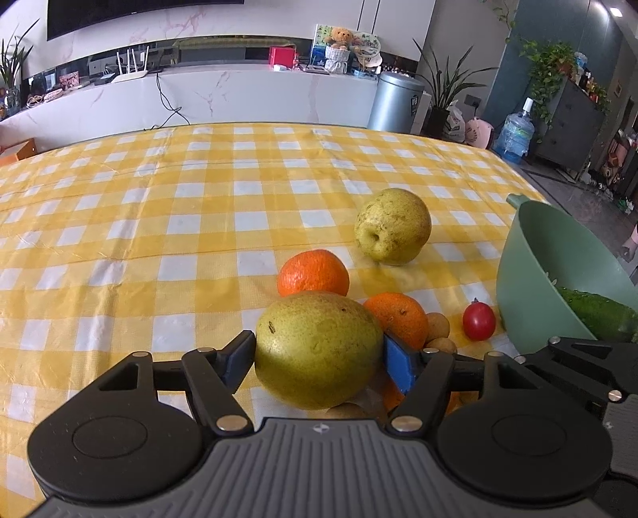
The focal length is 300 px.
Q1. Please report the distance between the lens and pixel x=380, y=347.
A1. 5 in.

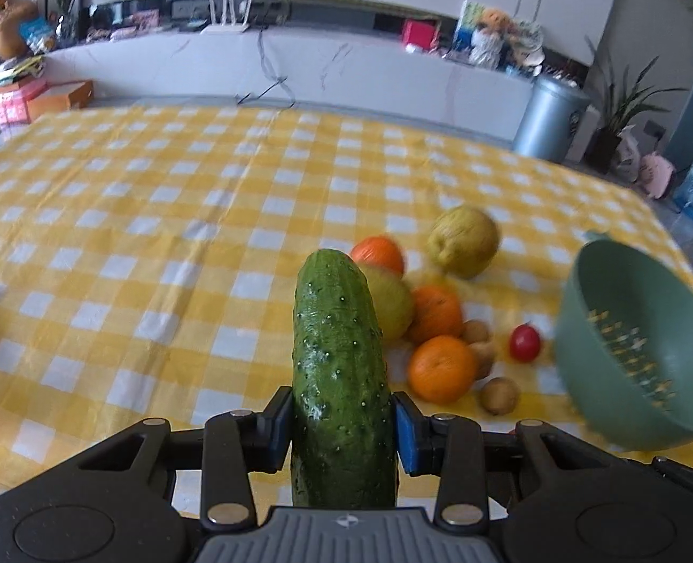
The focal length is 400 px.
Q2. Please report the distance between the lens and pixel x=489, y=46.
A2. 59 in.

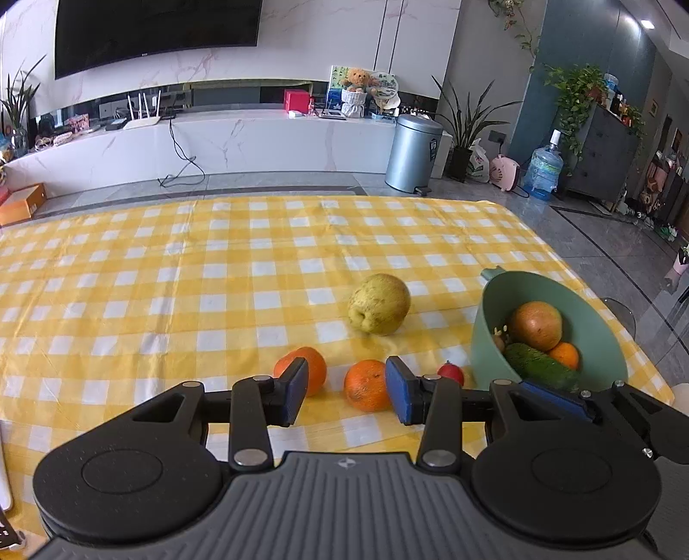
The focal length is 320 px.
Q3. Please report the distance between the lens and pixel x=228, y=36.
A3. 46 in.

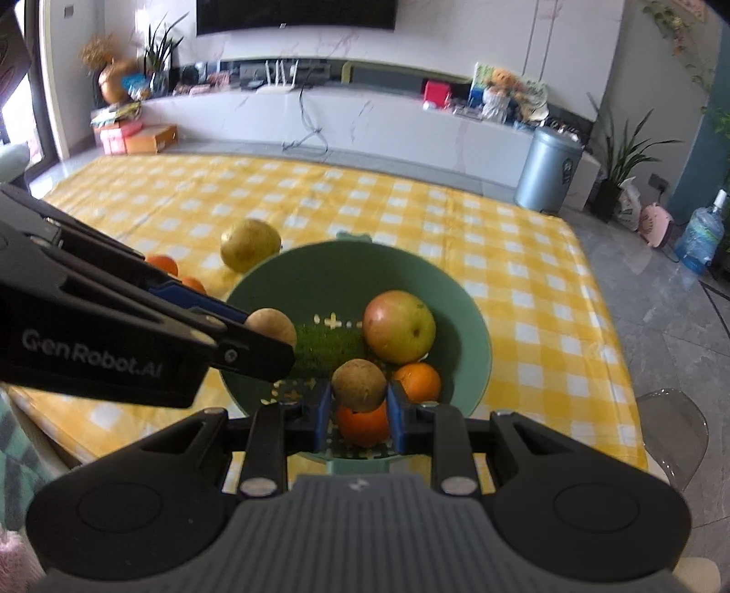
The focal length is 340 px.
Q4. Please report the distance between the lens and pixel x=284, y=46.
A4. 59 in.

